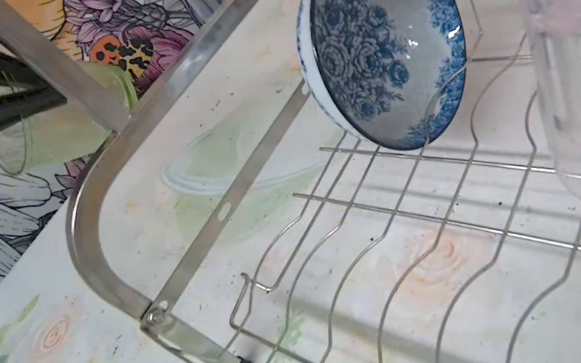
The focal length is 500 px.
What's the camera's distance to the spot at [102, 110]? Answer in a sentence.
Along the camera's viewing axis, the spot at [102, 110] is 27.7 cm out.
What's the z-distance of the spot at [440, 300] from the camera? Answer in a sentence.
The camera sees the spot at [440, 300] at a depth of 27.9 cm.
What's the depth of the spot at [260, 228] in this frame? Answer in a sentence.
In camera coordinates, the spot at [260, 228] has a depth of 42.5 cm.
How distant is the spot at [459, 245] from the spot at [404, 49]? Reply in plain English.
Straight-line distance, the spot at [404, 49] to the spot at [459, 245]: 12.9 cm.
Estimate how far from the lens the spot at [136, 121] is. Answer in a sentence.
Seen from the camera, the spot at [136, 121] lies at a depth of 28.2 cm.
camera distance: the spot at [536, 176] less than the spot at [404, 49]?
Yes
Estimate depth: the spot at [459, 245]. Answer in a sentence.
The distance between the lens and the spot at [459, 245] is 29.1 cm.
